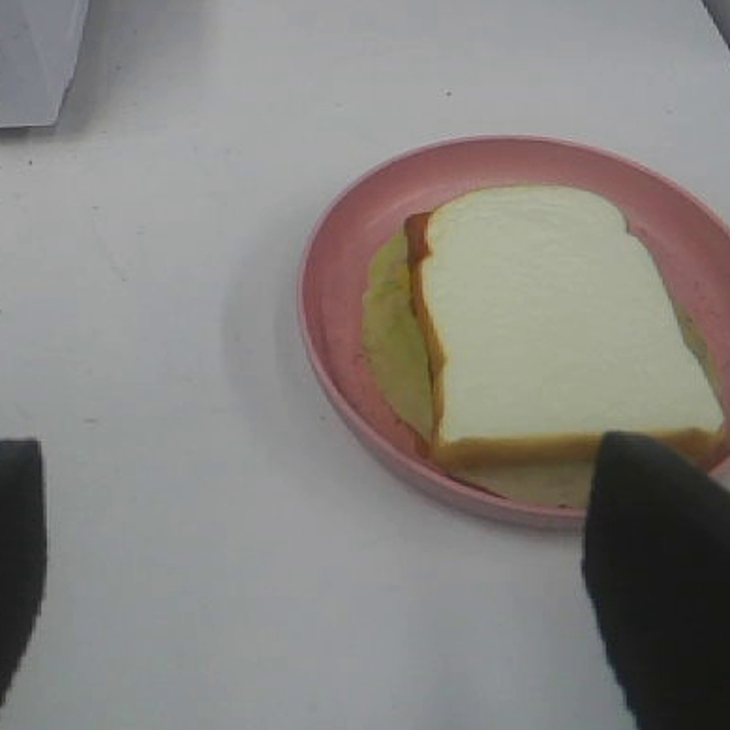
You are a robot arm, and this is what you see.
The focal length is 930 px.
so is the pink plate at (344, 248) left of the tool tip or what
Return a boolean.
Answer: False
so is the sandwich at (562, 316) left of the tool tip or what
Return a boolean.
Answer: False
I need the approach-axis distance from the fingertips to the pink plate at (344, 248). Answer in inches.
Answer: 12.6
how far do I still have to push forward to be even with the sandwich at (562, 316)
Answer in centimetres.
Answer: 24.5
